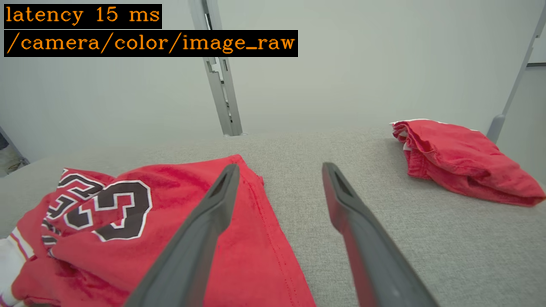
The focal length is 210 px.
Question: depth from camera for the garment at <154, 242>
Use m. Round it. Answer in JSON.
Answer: {"answer_m": 0.19}

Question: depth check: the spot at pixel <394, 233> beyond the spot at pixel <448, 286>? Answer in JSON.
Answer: {"answer": true}

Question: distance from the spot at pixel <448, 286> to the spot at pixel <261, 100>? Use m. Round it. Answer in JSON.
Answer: {"answer_m": 0.67}

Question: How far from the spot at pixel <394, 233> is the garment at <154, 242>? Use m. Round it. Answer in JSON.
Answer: {"answer_m": 0.24}

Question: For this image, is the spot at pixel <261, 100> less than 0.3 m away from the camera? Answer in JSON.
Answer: {"answer": false}

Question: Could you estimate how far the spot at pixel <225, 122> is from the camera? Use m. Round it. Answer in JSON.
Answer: {"answer_m": 0.79}

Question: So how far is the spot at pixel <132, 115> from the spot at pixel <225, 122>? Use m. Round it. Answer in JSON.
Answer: {"answer_m": 0.35}

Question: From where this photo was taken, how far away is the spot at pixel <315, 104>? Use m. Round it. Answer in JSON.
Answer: {"answer_m": 0.74}

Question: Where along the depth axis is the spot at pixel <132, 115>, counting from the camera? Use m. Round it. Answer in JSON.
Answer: {"answer_m": 0.79}

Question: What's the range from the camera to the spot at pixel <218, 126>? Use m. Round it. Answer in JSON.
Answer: {"answer_m": 0.80}

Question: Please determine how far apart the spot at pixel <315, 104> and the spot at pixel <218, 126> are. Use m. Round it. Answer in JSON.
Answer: {"answer_m": 0.37}

